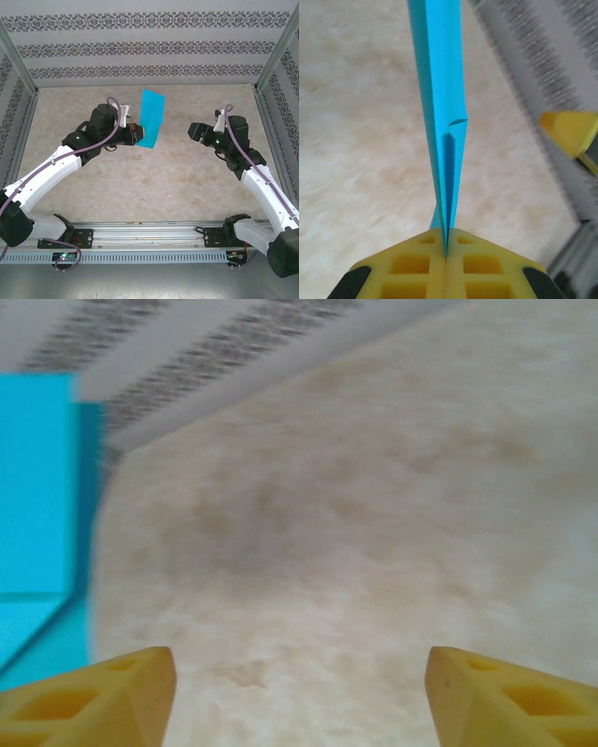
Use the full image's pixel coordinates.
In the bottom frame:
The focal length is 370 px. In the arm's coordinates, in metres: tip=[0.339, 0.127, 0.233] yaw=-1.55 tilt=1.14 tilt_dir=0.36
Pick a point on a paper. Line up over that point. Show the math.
Paper: pixel (37, 486)
Spot straight below the gripper: (492, 724)
Offset right in the image ≈ -0.112 m
Offset up in the image ≈ 0.083 m
Image right, in the arm's axes = (cos(yaw), sin(yaw)) = (cos(-1.55), sin(-1.55)) = (0.021, -1.000)
Image up, in the arm's axes = (-sin(yaw), cos(yaw)) = (1.000, 0.021)
Move = offset right × image right + offset up × image up = -0.112 × (0.021, -1.000) + 0.083 × (1.000, 0.021) = (0.081, 0.114) m
Target = tip + move = (0.339, 0.127) + (0.081, 0.114) = (0.420, 0.241) m
Length of the move = √(0.081² + 0.114²) = 0.140 m
Already lined up (within 0.02 m)? 0.140 ≥ 0.02, so no
